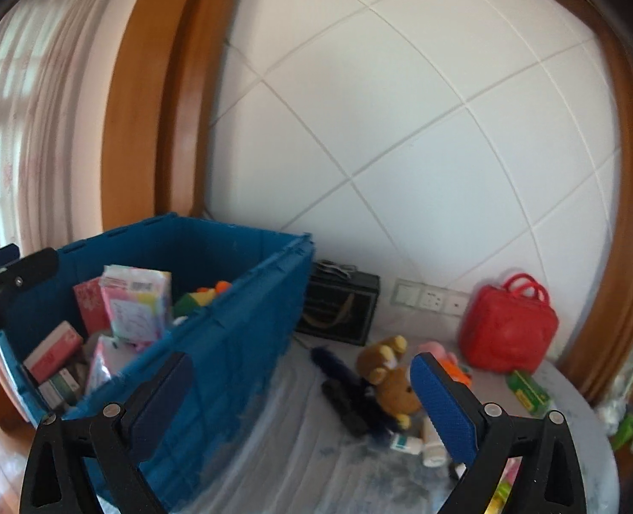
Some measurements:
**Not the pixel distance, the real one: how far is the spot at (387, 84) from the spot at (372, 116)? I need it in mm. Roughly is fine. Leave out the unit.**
111

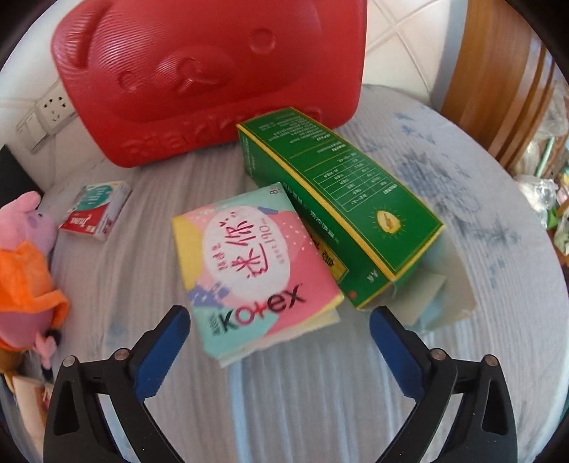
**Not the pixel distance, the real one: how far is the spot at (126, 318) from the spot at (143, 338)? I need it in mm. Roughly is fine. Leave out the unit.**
96

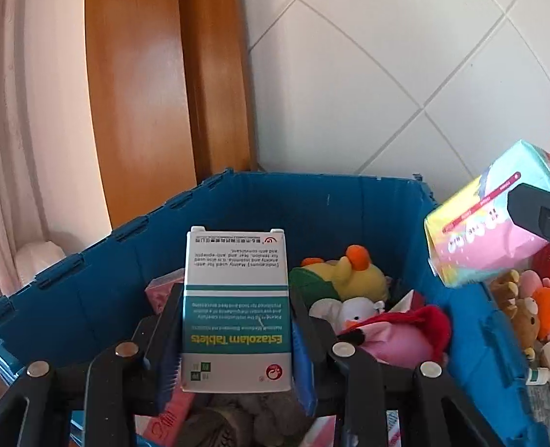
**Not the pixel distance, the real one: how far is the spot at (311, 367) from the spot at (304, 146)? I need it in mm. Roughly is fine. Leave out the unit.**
693

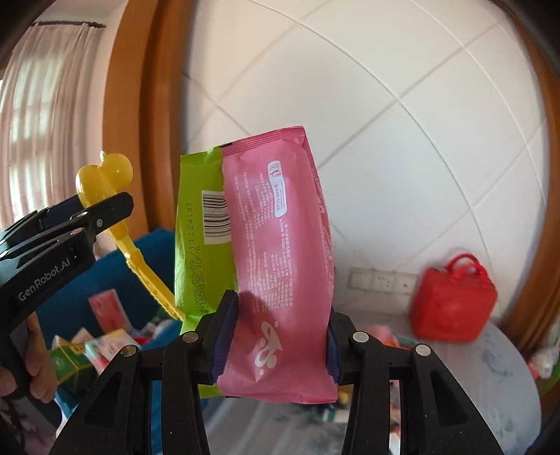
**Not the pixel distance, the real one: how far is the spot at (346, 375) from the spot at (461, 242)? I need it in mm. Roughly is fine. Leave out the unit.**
753

